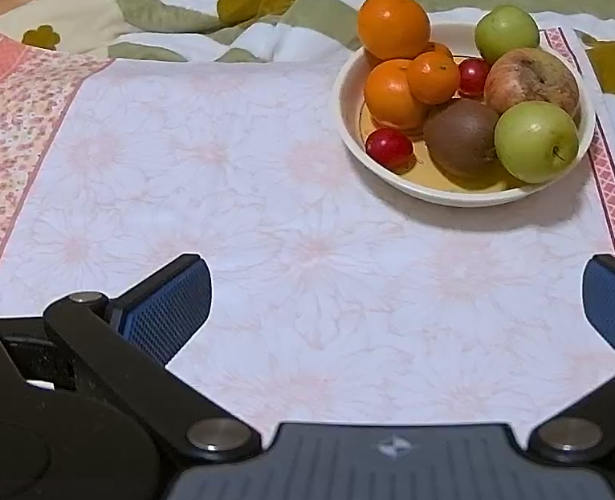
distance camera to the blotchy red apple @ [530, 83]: 38.5 cm.
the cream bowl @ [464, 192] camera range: 41.5 cm.
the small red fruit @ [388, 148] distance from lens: 41.8 cm.
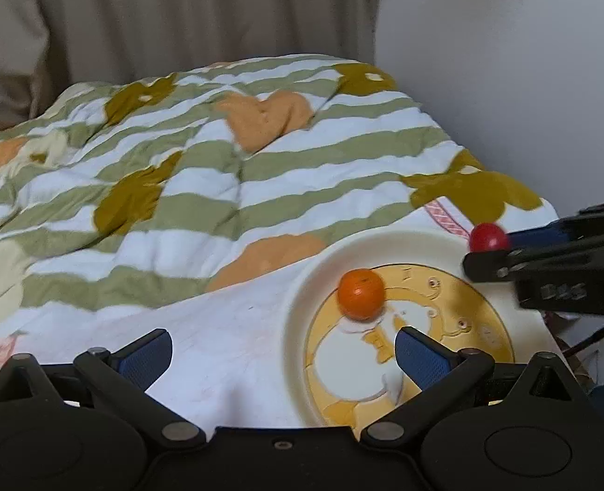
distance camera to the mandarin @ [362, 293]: 23.6 cm.
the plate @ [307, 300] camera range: 24.1 cm.
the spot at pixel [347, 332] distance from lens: 24.4 cm.
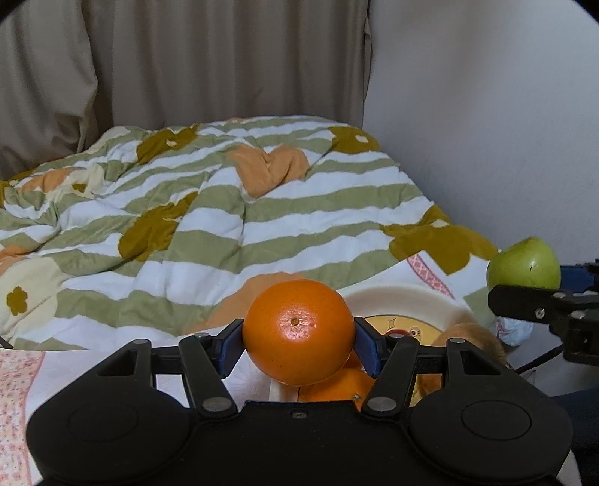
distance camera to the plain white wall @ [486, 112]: 55.2 cm.
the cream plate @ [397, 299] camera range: 23.8 cm.
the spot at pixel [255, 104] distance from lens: 109.3 cm.
